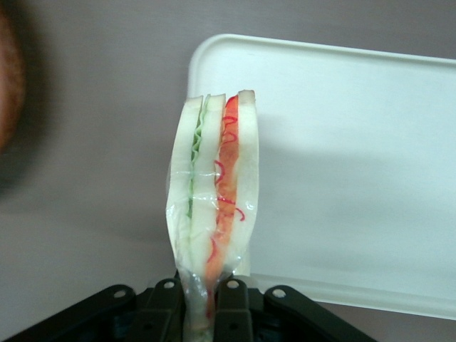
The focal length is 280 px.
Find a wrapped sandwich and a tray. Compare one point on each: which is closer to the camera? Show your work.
Wrapped sandwich: at (212, 206), depth ≈ 13.9 cm
Tray: at (356, 171), depth ≈ 27.9 cm
Comparison: 13.9 < 27.9
Closer: wrapped sandwich
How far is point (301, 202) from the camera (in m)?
0.293
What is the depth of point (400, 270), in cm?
30.8
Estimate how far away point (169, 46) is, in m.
0.260
